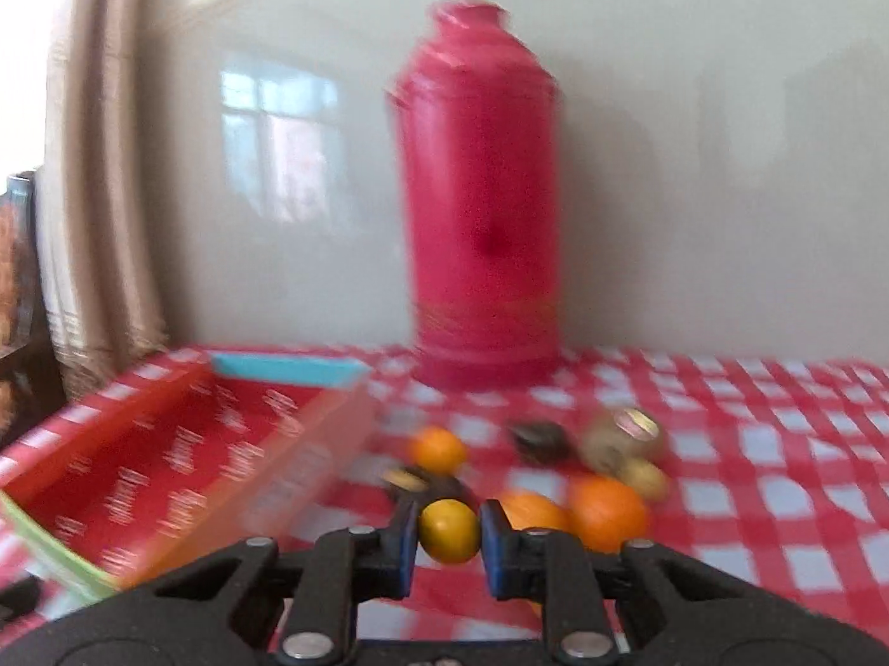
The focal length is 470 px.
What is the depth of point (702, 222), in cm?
43.4
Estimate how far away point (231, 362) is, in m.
0.382
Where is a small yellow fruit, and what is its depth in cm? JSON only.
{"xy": [449, 530], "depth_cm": 11.8}
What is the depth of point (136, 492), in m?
0.287
